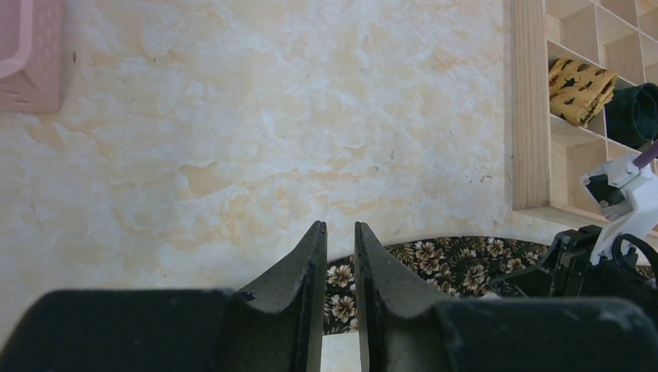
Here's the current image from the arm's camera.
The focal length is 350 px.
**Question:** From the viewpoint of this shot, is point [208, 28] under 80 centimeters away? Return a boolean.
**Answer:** True

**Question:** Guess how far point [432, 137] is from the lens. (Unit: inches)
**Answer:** 15.6 inches.

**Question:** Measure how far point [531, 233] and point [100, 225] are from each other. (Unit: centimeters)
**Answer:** 45.3 centimeters.

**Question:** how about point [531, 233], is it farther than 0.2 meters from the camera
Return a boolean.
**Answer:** True

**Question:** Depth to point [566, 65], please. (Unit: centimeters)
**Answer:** 45.0 centimeters.

